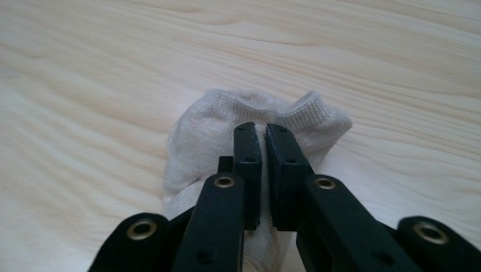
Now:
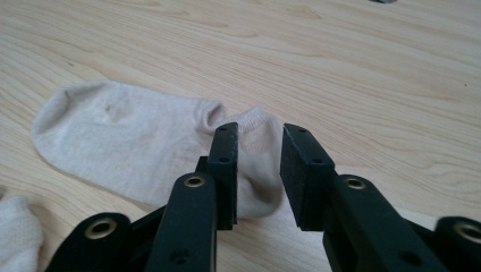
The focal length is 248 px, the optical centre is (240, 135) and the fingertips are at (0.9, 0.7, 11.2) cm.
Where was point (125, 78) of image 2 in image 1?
[73, 91]
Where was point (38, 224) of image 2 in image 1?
out of view
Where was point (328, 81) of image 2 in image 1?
[322, 79]
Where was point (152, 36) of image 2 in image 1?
[108, 32]
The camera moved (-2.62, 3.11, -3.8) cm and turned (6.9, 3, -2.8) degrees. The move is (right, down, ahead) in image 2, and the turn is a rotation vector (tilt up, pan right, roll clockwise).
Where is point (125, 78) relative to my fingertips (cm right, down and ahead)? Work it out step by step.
Same point in image 1: (73, 91)
Lens distortion: small
With the camera's turn undone = (73, 91) rotated by (-6.9, -3, 2.8) degrees = (58, 112)
Parallax in x = 58 - 125 = -67 px
Pixels from centre = 58 - 240 = -182 px
Depth = (focal length * move right - pixels from centre * move ahead) / parallax = (248 * (-2.62) - (-182) * (-3.8)) / (-67) = (-649.76 - 691.6) / (-67) = -1341.36 / (-67) = 20.0 cm
Right of the camera = (x - centre x) * depth / focal length = (125 - 240) * 20.0 / 248 = -9.3 cm
Down from the camera = (y - centre y) * depth / focal length = (78 - 135) * 20.0 / 248 = -4.6 cm
Offset = (right, down, depth) - fingertips = (-9.3, -4.6, 20.0) - (0.9, 0.7, 11.2) = (-10.2, -5.3, 8.8) cm
Would the fingertips close on that exact spot? no
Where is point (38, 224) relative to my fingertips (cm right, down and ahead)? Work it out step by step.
Same point in image 1: out of view, so can't triangulate
Estimated depth ≈ 12.7 cm
Right of the camera ≈ -10.5 cm
Down from the camera ≈ 4.6 cm
Offset = (right, down, depth) - fingertips = (-10.5, 4.6, 12.7) - (0.9, 0.7, 11.2) = (-11.4, 3.9, 1.5) cm
Would the fingertips close on that exact spot? no
